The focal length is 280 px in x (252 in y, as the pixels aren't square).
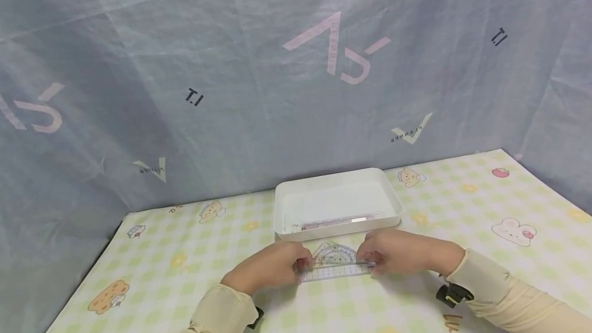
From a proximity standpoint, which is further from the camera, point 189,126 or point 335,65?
point 189,126

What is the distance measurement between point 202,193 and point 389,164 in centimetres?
49.8

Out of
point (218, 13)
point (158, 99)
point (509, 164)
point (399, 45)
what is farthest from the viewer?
point (509, 164)

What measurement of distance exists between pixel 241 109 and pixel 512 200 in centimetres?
60.8

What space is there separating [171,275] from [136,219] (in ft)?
0.86

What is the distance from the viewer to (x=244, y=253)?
1.964 ft

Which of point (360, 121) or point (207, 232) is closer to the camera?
point (360, 121)

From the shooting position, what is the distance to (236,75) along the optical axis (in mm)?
511

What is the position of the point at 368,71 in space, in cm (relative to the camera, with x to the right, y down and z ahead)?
(14.0, -20.4, 52.0)

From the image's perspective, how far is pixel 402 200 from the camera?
0.63 metres

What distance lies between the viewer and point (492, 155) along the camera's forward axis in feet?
2.31

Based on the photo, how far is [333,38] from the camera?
46.9cm

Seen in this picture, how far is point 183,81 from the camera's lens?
52.1cm

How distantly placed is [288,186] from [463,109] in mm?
470

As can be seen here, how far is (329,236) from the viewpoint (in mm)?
578

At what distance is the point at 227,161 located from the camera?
66.1cm

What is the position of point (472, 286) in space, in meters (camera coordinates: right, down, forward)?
(0.220, 0.166, 0.345)

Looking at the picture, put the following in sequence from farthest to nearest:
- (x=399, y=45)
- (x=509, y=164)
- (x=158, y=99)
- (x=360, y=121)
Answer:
(x=509, y=164)
(x=360, y=121)
(x=158, y=99)
(x=399, y=45)

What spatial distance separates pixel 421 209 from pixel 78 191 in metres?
0.73

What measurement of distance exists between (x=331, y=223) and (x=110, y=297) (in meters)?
0.45

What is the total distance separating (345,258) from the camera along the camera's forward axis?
53.2 centimetres

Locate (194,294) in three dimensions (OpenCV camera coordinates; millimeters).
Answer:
(-181, 254, 536)
